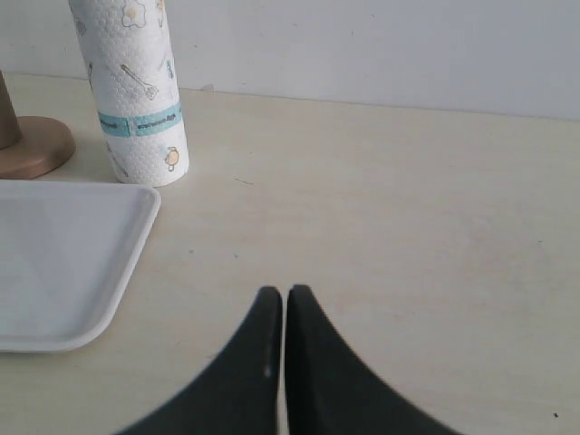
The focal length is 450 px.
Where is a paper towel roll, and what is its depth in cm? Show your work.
Position in the image: (123, 33)
Endpoints: (94, 96), (176, 83)
Span in the image = √((176 - 94)² + (96 - 83)²) = 83 px
Actual span ≈ 7.5 cm
Distance from the camera = focal length · actual span / span in the image = 450 · 7.5 / 83 = 40.7 cm
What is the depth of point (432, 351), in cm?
31.2
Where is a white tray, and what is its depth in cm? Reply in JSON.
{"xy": [73, 237], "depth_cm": 39.9}
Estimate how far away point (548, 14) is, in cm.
53.6
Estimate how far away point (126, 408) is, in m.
0.28
